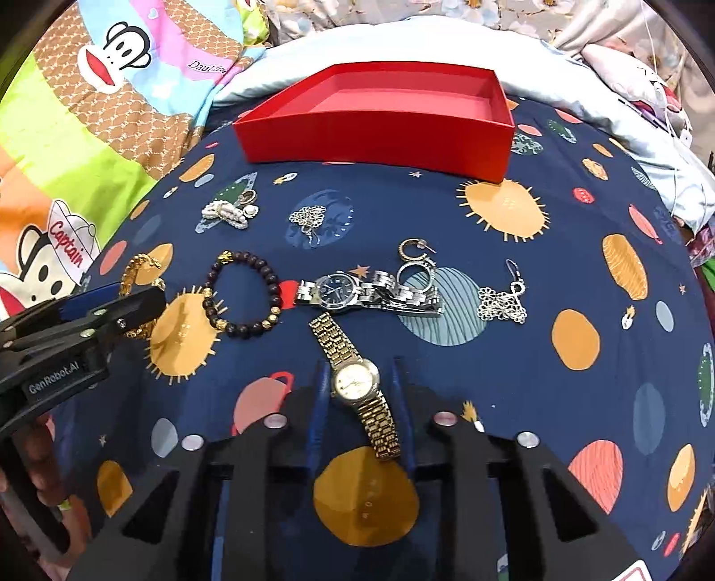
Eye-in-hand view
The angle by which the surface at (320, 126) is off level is 90°.
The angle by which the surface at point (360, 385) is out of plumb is 81°.
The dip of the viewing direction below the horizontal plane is 57°.
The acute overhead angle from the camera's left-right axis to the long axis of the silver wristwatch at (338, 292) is 7°.
